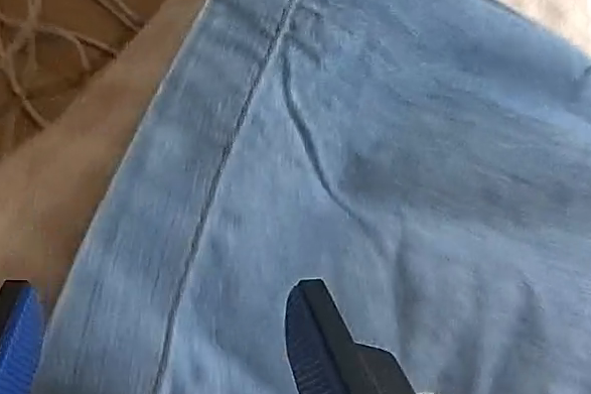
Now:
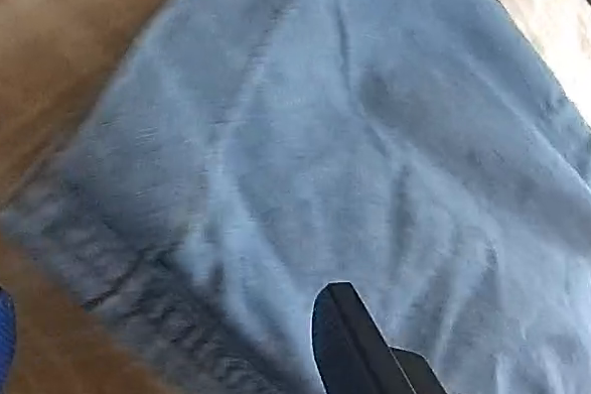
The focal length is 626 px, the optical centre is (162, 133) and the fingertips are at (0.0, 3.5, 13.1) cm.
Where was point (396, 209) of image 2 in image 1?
[399, 290]
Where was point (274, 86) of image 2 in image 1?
[233, 228]
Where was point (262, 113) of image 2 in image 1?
[223, 262]
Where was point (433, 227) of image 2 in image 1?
[447, 291]
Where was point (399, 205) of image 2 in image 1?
[402, 284]
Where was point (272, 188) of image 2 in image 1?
[248, 327]
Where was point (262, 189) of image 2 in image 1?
[237, 332]
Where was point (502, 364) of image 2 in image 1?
[562, 393]
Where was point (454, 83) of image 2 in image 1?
[450, 118]
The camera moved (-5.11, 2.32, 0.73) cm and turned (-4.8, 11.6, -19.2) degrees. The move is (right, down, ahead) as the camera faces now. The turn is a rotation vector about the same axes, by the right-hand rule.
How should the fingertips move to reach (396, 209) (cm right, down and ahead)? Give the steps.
Match in image 1: (399, 290)
Lens distortion: significant, but it mostly cancels in the depth
Corrected for the turn = (399, 290) rotated by (4.8, -11.6, 19.2) degrees = (211, 274)
Shift in x = 211 - 396 = -185 px
Pixels from centre = 211 - 162 = 49 px
Depth = (focal length · move right - pixels from centre · move ahead) / shift = (626 · (-5.11) - 49 · 0.73) / (-185) = (-3198.86 - 35.77) / (-185) = -3234.63 / (-185) = 17.5 cm
Right of the camera ≈ 6.9 cm
Down from the camera ≈ 2.2 cm
Offset = (right, down, depth) - fingertips = (6.9, 2.2, 17.5) - (0.0, 3.5, 13.1) = (6.9, -1.3, 4.4) cm
Between the fingers? no
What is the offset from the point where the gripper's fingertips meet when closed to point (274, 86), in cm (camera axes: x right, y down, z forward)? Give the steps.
Match in image 1: (233, 228)
Lens distortion: small
Corrected for the turn = (233, 228) rotated by (4.8, -11.6, 19.2) degrees = (82, 173)
Shift in x = 82 - 274 = -192 px
Pixels from centre = 82 - 162 = -80 px
Depth = (focal length · move right - pixels from centre · move ahead) / shift = (626 · (-5.11) - (-80) · 0.73) / (-192) = (-3198.86 - (-58.4)) / (-192) = -3140.46 / (-192) = 16.4 cm
Right of the camera = (x - centre x) · depth / focal length = (274 - 162) · 16.4 / 626 = 2.9 cm
Down from the camera = (y - centre y) · depth / focal length = (86 - 133) · 16.4 / 626 = -1.2 cm
Offset = (right, down, depth) - fingertips = (2.9, -1.2, 16.4) - (0.0, 3.5, 13.1) = (2.9, -4.7, 3.3) cm
Between the fingers? no
